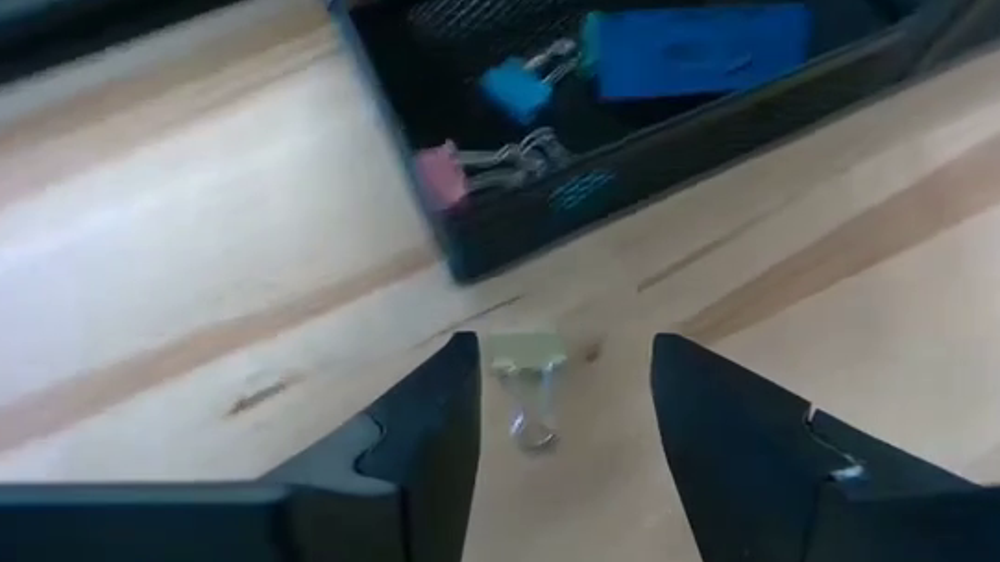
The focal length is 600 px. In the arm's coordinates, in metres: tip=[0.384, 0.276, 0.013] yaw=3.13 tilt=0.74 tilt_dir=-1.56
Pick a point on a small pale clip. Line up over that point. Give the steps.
Small pale clip: at (529, 383)
Spot straight below the gripper: (571, 387)
Gap right in the picture ≈ -0.009 m
Gap up in the picture ≈ 0.001 m
Picture right, in the arm's axes = (cos(yaw), sin(yaw)) = (cos(3.13), sin(3.13)) = (-1.000, 0.012)
Picture up, in the arm's axes = (-sin(yaw), cos(yaw)) = (-0.012, -1.000)
Move = gap right · picture right + gap up · picture up = -0.009 · (-1.000, 0.012) + 0.001 · (-0.012, -1.000) = (0.009, -0.001) m
Goal = tip + move = (0.384, 0.276) + (0.009, -0.001) = (0.393, 0.275) m
Length of the move = √(0.009² + (-0.001)²) = 0.009 m
Already lined up (within 0.02 m)? 0.009 < 0.02, so yes
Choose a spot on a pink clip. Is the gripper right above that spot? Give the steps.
Pink clip: at (455, 172)
Spot straight below the gripper: (571, 387)
Gap right in the picture ≈ -0.027 m
Gap up in the picture ≈ 0.050 m
Picture right, in the arm's axes = (cos(yaw), sin(yaw)) = (cos(3.13), sin(3.13)) = (-1.000, 0.012)
Picture up, in the arm's axes = (-sin(yaw), cos(yaw)) = (-0.012, -1.000)
Move = gap right · picture right + gap up · picture up = -0.027 · (-1.000, 0.012) + 0.050 · (-0.012, -1.000) = (0.026, -0.050) m
Goal = tip + move = (0.384, 0.276) + (0.026, -0.050) = (0.410, 0.226) m
Length of the move = √(0.026² + (-0.050)²) = 0.056 m
Lined up (within 0.02 m)? 0.056 ≥ 0.02, so no
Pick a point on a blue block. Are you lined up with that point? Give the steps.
Blue block: at (695, 48)
Spot straight below the gripper: (571, 387)
Gap right in the picture ≈ 0.031 m
Gap up in the picture ≈ 0.077 m
Picture right, in the arm's axes = (cos(yaw), sin(yaw)) = (cos(3.13), sin(3.13)) = (-1.000, 0.012)
Picture up, in the arm's axes = (-sin(yaw), cos(yaw)) = (-0.012, -1.000)
Move = gap right · picture right + gap up · picture up = 0.031 · (-1.000, 0.012) + 0.077 · (-0.012, -1.000) = (-0.032, -0.077) m
Goal = tip + move = (0.384, 0.276) + (-0.032, -0.077) = (0.352, 0.199) m
Length of the move = √((-0.032)² + (-0.077)²) = 0.083 m
Lined up (within 0.02 m)? 0.083 ≥ 0.02, so no
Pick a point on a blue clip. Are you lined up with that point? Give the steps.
Blue clip: at (524, 87)
Spot straight below the gripper: (571, 387)
Gap right in the picture ≈ -0.011 m
Gap up in the picture ≈ 0.073 m
Picture right, in the arm's axes = (cos(yaw), sin(yaw)) = (cos(3.13), sin(3.13)) = (-1.000, 0.012)
Picture up, in the arm's axes = (-sin(yaw), cos(yaw)) = (-0.012, -1.000)
Move = gap right · picture right + gap up · picture up = -0.011 · (-1.000, 0.012) + 0.073 · (-0.012, -1.000) = (0.010, -0.073) m
Goal = tip + move = (0.384, 0.276) + (0.010, -0.073) = (0.394, 0.203) m
Length of the move = √(0.010² + (-0.073)²) = 0.074 m
Lined up (within 0.02 m)? 0.074 ≥ 0.02, so no
